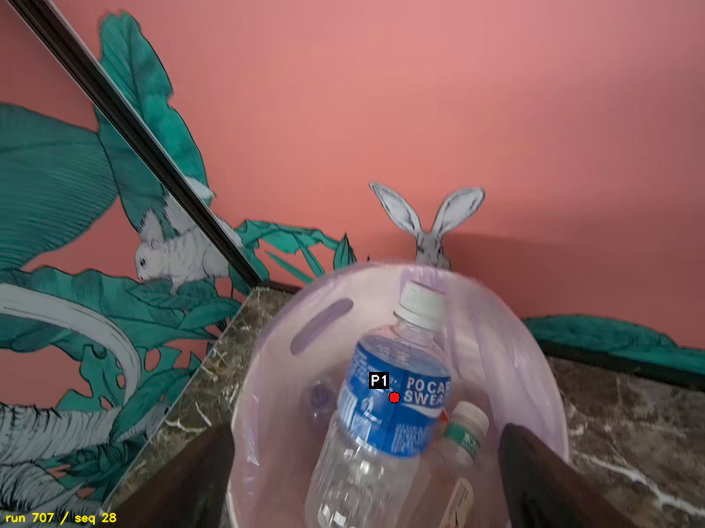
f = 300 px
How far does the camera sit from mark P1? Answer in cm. 20.0 cm
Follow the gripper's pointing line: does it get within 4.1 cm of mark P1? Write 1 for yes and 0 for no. 0
